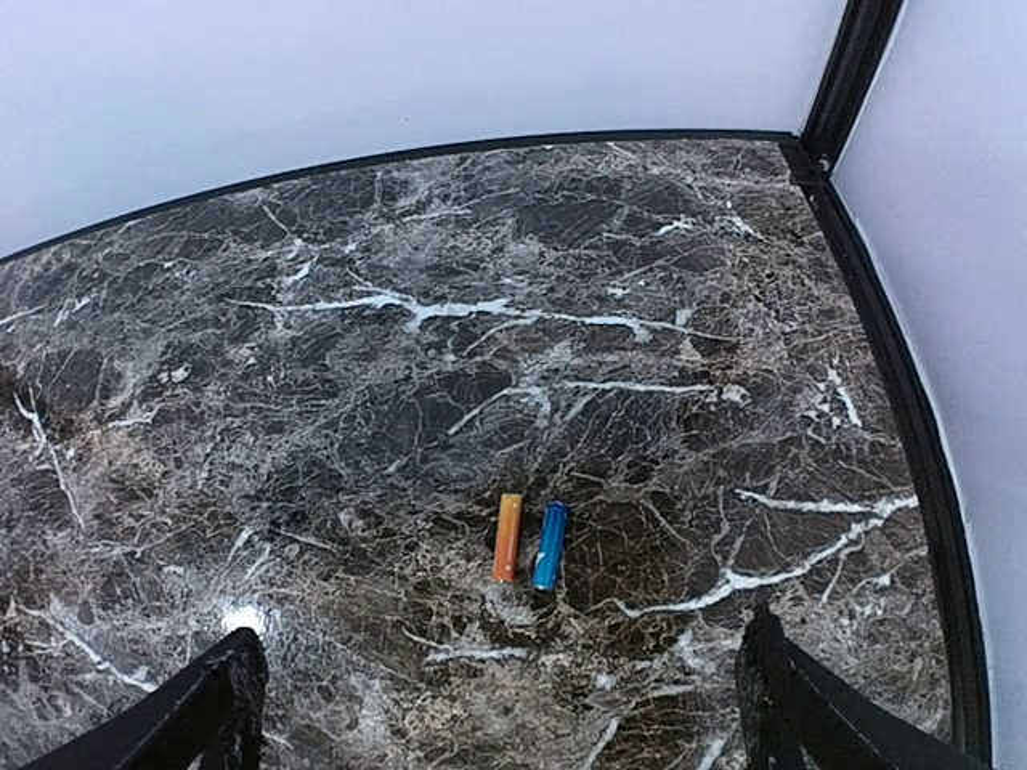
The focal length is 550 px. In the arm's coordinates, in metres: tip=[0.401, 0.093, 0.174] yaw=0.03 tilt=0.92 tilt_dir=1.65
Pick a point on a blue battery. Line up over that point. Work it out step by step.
Blue battery: pixel (554, 525)
Going straight down, the gripper lands at: (524, 654)
Offset right in the picture ≈ 0.016 m
Offset up in the picture ≈ 0.062 m
Picture right, in the arm's axes = (cos(yaw), sin(yaw)) = (cos(0.03), sin(0.03)) = (1.000, 0.030)
Picture up, in the arm's axes = (-sin(yaw), cos(yaw)) = (-0.030, 1.000)
Move = offset right × picture right + offset up × picture up = 0.016 × (1.000, 0.030) + 0.062 × (-0.030, 1.000) = (0.014, 0.062) m
Target = tip + move = (0.401, 0.093) + (0.014, 0.062) = (0.415, 0.155) m
Distance to move = √(0.014² + 0.062²) = 0.064 m
Already lined up (within 0.02 m)? 0.064 ≥ 0.02, so no
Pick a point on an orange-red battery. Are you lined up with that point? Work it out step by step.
Orange-red battery: pixel (507, 533)
Going straight down, the gripper lands at: (524, 654)
Offset right in the picture ≈ -0.006 m
Offset up in the picture ≈ 0.059 m
Picture right, in the arm's axes = (cos(yaw), sin(yaw)) = (cos(0.03), sin(0.03)) = (1.000, 0.030)
Picture up, in the arm's axes = (-sin(yaw), cos(yaw)) = (-0.030, 1.000)
Move = offset right × picture right + offset up × picture up = -0.006 × (1.000, 0.030) + 0.059 × (-0.030, 1.000) = (-0.008, 0.059) m
Target = tip + move = (0.401, 0.093) + (-0.008, 0.059) = (0.393, 0.152) m
Distance to move = √((-0.008)² + 0.059²) = 0.060 m
Lined up (within 0.02 m)? 0.060 ≥ 0.02, so no
